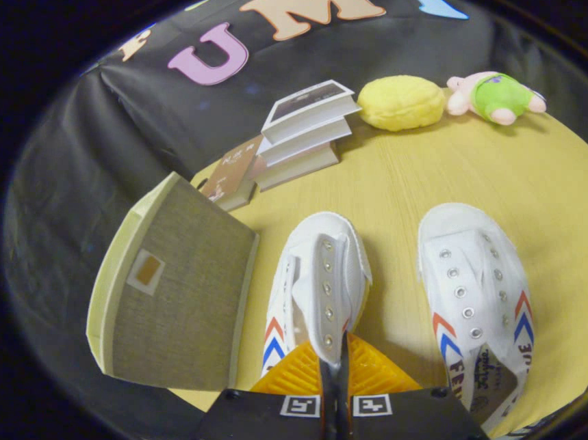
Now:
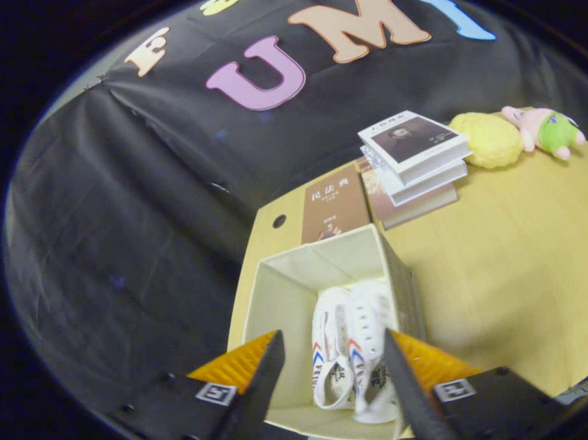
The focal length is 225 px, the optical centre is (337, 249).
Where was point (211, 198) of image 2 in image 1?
[158, 164]
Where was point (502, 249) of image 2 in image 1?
[362, 217]
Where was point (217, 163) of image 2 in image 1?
[168, 132]
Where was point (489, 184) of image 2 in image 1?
[386, 148]
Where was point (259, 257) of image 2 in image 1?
hidden
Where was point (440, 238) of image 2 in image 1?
[298, 201]
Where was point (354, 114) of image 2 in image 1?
[290, 86]
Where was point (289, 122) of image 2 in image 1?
[231, 94]
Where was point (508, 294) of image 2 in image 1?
hidden
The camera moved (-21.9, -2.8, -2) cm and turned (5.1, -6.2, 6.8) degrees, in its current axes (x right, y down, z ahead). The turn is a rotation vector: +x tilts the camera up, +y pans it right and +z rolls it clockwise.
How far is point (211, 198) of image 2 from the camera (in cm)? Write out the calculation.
Same point in image 1: (158, 164)
Lens distortion: too large to triangulate
Depth ≈ 81.2 cm
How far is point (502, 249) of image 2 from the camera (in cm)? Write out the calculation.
Same point in image 1: (362, 217)
Lens distortion: too large to triangulate
Depth ≈ 30.2 cm
